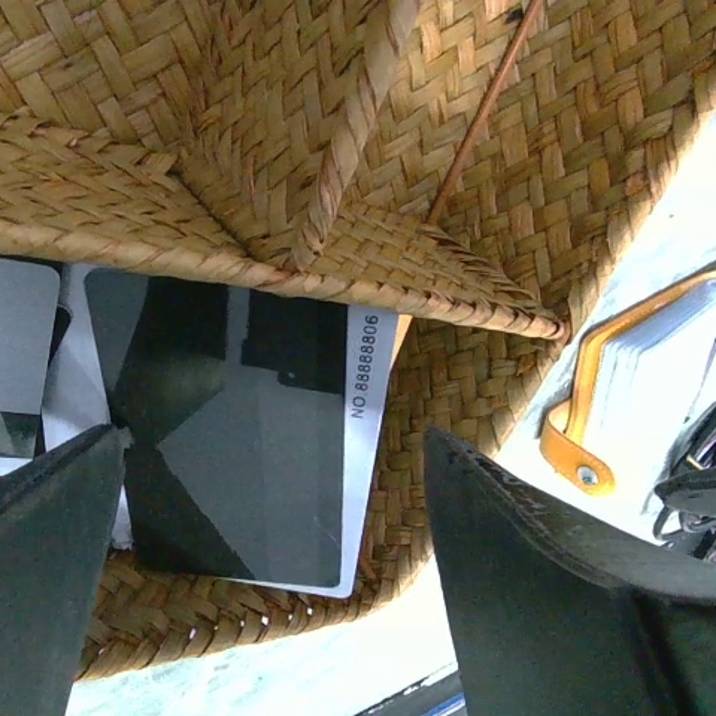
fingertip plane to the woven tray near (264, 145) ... 0.8 inches
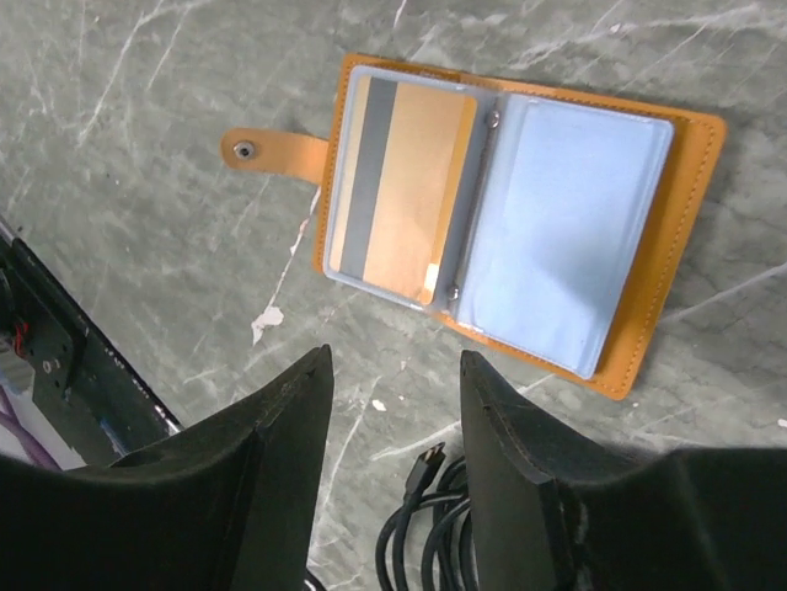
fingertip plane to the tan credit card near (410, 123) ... 4.2 inches
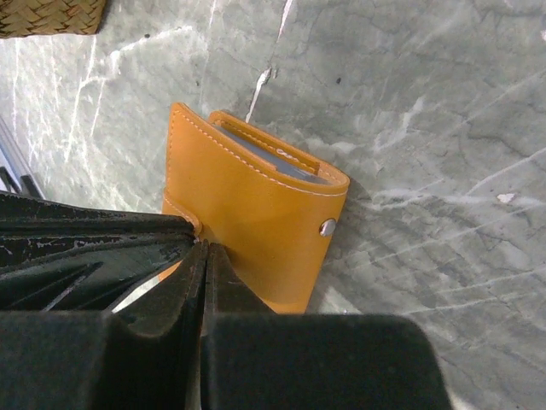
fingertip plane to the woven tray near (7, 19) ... 4.3 inches
